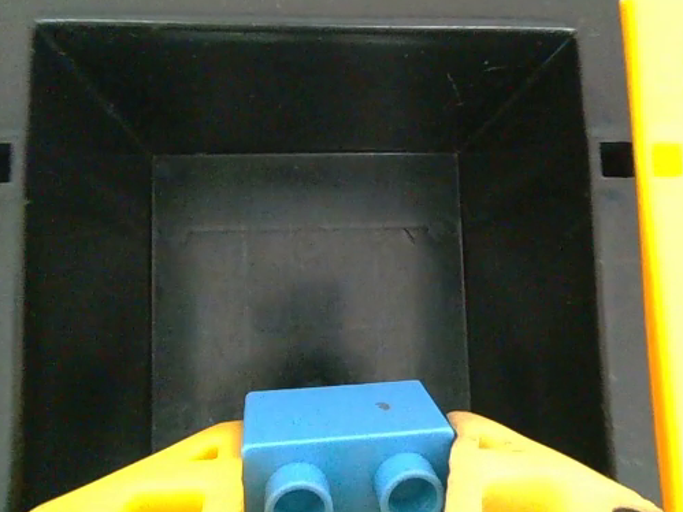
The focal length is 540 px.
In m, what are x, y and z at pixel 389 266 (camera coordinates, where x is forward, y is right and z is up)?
(0.171, 0.015, -0.003)

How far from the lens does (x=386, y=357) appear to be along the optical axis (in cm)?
16.8

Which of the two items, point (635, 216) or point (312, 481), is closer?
point (312, 481)

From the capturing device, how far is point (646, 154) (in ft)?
0.327

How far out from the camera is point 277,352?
0.544ft

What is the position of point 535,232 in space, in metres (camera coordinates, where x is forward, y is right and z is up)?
(0.124, 0.045, 0.006)

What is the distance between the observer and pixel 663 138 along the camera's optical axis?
0.328 ft

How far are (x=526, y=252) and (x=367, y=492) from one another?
76mm

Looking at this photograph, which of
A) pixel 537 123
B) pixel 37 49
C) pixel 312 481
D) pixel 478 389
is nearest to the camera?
pixel 312 481

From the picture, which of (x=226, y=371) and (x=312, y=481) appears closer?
(x=312, y=481)

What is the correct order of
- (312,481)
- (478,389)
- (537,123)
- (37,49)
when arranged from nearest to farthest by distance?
(312,481) → (37,49) → (537,123) → (478,389)

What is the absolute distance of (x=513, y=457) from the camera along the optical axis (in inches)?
2.93

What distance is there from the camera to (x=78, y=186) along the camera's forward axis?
0.366 ft

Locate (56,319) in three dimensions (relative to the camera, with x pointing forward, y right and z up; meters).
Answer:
(0.101, -0.054, -0.012)

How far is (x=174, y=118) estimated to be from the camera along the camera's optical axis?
0.139 m

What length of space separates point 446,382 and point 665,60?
107mm

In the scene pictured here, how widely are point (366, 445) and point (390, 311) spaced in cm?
9.6

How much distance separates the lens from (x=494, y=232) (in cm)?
14.9

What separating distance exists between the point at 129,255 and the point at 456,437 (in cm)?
10.1

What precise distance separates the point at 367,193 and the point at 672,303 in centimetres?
9.6

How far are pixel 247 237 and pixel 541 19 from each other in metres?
0.103

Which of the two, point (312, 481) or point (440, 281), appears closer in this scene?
point (312, 481)

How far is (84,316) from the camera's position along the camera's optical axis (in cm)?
11.4
